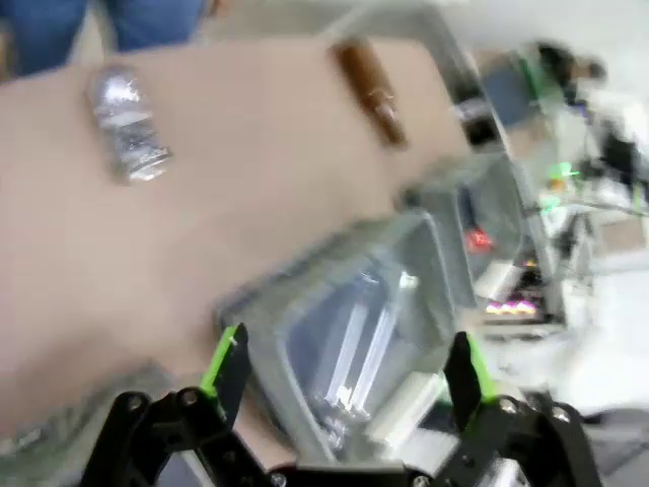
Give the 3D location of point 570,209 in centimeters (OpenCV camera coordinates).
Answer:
(120.5, -19.3, 151.8)

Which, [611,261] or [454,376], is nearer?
[454,376]

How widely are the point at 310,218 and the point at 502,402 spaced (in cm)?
39.7

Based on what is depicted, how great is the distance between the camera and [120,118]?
294 mm

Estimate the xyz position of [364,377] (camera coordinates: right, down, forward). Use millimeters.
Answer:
(55, 178, 484)

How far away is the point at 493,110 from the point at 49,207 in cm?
157.5

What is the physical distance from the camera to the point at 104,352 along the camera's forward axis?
294 millimetres

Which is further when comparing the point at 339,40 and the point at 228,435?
the point at 339,40

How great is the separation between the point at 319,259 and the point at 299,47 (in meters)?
0.34

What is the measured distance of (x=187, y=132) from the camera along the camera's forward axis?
1.241 ft

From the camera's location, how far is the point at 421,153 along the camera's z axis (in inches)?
26.23

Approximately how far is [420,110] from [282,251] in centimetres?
45.5

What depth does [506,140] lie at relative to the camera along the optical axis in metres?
1.45

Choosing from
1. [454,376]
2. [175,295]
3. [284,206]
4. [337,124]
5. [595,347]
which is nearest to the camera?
[454,376]

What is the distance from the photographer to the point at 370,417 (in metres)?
0.46

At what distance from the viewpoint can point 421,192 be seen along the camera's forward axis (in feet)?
1.84

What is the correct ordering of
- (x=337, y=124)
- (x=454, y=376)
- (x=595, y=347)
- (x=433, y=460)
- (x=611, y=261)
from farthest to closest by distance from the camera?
1. (x=611, y=261)
2. (x=433, y=460)
3. (x=595, y=347)
4. (x=337, y=124)
5. (x=454, y=376)

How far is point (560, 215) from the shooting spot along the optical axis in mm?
1526

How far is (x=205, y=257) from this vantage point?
14.76 inches

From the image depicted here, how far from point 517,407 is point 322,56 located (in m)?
0.58

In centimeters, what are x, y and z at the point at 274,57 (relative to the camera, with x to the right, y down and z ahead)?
(-7.2, -27.4, 47.5)

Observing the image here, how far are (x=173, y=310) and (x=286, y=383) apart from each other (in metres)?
0.14

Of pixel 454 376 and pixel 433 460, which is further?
pixel 433 460
